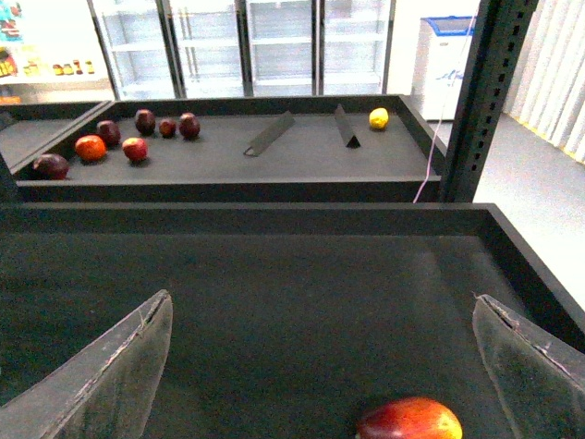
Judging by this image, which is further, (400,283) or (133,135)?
(133,135)

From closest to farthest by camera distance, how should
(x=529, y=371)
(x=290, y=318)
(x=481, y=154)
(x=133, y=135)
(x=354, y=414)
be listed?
(x=529, y=371), (x=354, y=414), (x=290, y=318), (x=481, y=154), (x=133, y=135)

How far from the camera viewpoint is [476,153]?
74.1 centimetres

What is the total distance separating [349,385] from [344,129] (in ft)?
3.225

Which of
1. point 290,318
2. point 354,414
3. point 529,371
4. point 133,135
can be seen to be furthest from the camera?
point 133,135

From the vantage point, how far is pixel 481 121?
2.292 ft

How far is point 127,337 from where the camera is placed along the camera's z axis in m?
0.078

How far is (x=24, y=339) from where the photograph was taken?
573 mm

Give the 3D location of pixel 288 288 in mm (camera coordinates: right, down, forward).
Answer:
(-7, 126, 668)

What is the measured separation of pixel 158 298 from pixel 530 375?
3.46 inches

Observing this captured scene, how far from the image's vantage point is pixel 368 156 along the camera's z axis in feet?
3.825

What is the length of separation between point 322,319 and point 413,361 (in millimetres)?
153

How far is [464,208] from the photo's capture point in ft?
2.556

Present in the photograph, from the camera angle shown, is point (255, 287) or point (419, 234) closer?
point (255, 287)

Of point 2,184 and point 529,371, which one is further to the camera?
point 2,184

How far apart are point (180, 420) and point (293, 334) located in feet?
0.661

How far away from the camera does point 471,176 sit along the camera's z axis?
0.774 meters

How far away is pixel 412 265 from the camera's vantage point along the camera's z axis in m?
0.721

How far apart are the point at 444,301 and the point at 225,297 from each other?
0.386 meters

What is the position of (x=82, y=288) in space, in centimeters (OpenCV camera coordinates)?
(-39.1, 12.9, 67.9)

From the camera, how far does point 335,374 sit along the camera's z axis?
518 millimetres

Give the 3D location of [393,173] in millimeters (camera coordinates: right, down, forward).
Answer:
(289, -133, 1058)

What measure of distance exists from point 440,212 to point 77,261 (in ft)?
2.505
